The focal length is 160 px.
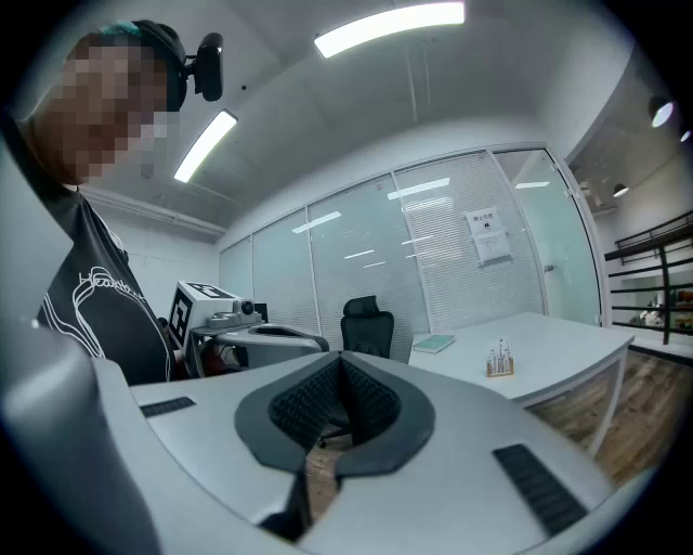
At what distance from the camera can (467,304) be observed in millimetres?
1181

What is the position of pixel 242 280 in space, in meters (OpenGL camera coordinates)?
(-1.645, -0.105, -2.357)

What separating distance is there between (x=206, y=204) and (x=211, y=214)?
267 mm

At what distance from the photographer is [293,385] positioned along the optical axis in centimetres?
7.0

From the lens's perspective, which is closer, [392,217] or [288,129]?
[392,217]

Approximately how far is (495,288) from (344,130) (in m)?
2.672

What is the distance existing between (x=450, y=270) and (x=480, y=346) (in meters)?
0.724

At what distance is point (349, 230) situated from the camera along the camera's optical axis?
170.5 centimetres

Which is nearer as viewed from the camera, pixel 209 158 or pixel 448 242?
pixel 448 242

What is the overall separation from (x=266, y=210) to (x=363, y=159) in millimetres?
1603

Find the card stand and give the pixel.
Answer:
[498, 361]

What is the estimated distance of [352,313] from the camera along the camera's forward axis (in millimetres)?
1413

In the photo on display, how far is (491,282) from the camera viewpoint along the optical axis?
1112 millimetres

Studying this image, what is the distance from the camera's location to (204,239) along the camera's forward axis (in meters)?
2.784

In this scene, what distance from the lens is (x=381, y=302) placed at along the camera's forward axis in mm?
1490

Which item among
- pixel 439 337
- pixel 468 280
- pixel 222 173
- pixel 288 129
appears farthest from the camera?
pixel 222 173

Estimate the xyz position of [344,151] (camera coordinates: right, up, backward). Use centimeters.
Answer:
(0.1, 162.4, -186.5)

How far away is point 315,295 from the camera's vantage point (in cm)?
177.0
